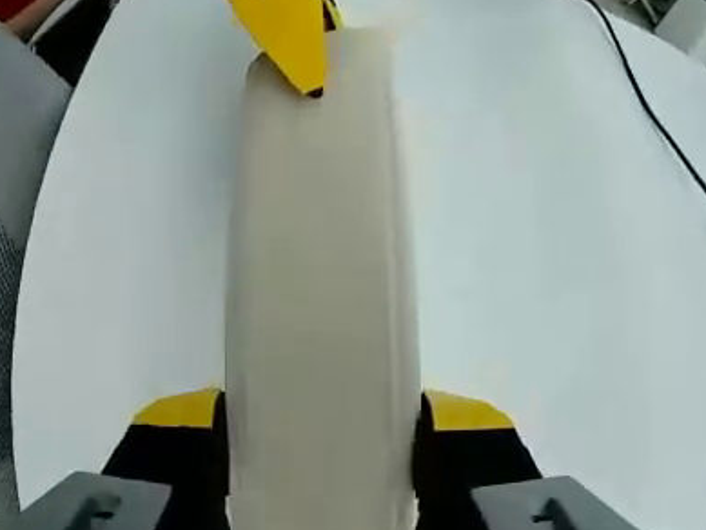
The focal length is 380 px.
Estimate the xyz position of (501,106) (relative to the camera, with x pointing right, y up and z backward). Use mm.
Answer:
(118, 119, -264)

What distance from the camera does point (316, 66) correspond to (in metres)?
0.116

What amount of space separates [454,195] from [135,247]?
19.0cm

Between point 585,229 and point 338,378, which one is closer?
point 338,378

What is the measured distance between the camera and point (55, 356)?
6.20 inches

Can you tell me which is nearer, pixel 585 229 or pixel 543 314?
pixel 543 314

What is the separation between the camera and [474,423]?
0.091 meters

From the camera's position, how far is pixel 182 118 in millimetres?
215

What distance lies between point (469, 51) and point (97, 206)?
0.307 metres

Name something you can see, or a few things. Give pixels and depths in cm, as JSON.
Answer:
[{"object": "long cream lid", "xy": [322, 345], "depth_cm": 10.3}, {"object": "white table", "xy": [567, 255], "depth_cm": 23.1}]

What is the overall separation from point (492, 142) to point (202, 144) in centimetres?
19.5

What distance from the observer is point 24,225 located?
0.184 m

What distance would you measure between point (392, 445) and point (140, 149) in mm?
214

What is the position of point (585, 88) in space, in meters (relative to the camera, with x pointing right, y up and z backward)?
(0.237, 0.166, -0.302)

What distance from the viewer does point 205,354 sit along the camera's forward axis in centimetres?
17.6

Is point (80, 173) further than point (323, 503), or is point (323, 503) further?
point (80, 173)

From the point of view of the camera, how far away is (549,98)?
0.281 m

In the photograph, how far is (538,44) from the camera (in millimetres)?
310
